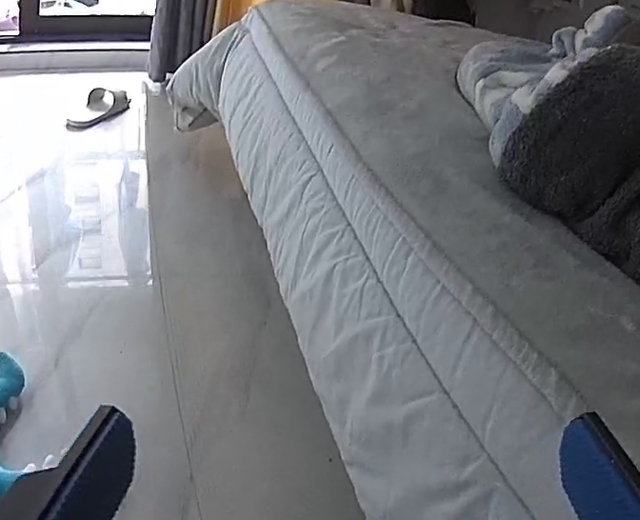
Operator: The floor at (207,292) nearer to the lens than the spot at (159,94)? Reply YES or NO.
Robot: YES
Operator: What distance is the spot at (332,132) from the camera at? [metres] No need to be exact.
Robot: Around 0.64 metres.
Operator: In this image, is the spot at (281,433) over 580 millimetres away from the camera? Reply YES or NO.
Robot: YES
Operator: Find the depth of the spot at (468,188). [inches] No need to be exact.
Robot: Roughly 20 inches from the viewpoint.
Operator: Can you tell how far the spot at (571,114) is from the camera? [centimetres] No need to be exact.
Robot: Maybe 42 centimetres.
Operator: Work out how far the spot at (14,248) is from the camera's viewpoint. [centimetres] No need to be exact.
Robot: It's 102 centimetres away.
